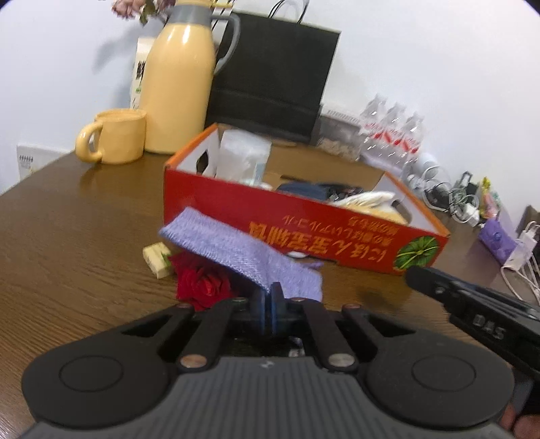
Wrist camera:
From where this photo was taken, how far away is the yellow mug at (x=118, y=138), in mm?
336 millimeters.
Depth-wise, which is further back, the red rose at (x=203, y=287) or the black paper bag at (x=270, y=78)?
The black paper bag.
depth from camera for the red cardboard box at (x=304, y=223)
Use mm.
238 millimeters.
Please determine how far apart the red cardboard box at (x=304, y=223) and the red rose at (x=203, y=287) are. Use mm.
117 millimeters.
